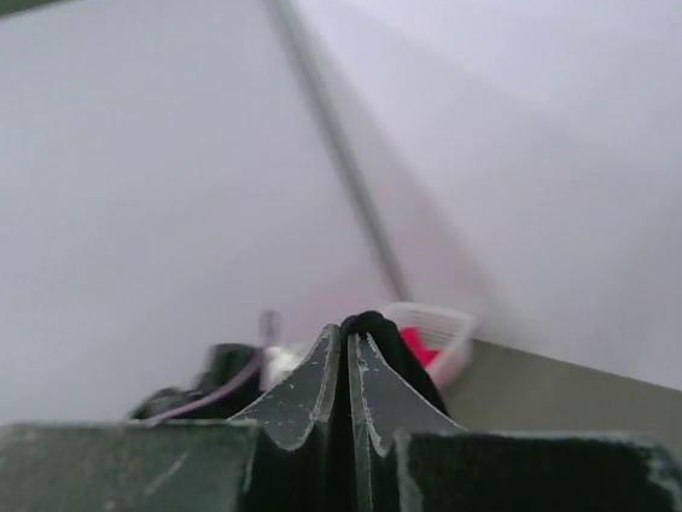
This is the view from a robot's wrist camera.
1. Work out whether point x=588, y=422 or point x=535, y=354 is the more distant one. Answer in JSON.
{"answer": "point x=535, y=354"}
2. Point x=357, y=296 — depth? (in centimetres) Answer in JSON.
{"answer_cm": 117.9}
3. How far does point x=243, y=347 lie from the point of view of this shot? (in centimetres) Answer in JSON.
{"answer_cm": 59.6}
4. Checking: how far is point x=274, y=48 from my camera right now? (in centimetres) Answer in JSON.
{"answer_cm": 95.6}
